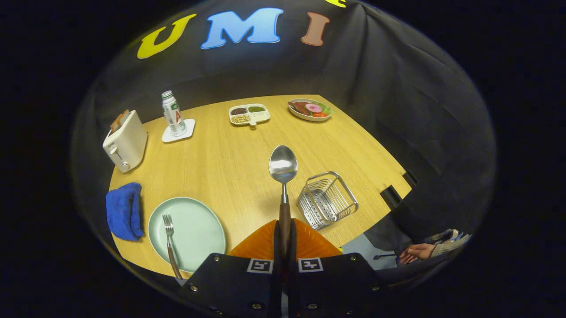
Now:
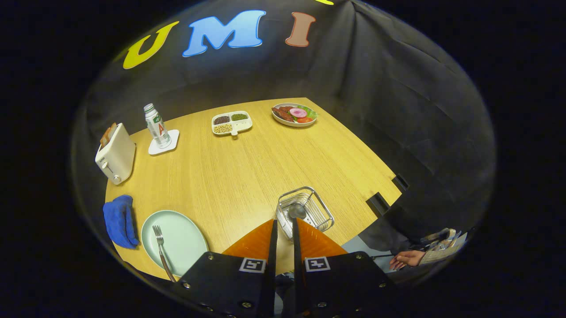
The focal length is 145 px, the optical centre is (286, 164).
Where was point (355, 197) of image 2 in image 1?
[370, 188]
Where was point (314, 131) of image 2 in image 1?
[329, 126]
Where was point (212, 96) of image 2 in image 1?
[228, 89]
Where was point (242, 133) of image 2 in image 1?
[260, 124]
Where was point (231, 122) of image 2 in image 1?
[249, 113]
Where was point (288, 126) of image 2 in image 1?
[304, 120]
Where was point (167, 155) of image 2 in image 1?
[182, 143]
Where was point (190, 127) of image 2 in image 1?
[207, 117]
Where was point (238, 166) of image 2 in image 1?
[258, 155]
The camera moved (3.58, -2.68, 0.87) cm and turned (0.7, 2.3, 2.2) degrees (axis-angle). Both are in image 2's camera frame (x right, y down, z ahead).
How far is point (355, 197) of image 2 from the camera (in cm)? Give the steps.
Match in image 1: (370, 188)
Lens distortion: too large to triangulate
Depth ≈ 34.4 cm
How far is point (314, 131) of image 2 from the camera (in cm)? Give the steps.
Match in image 1: (329, 126)
Lens distortion: too large to triangulate
Depth ≈ 54.7 cm
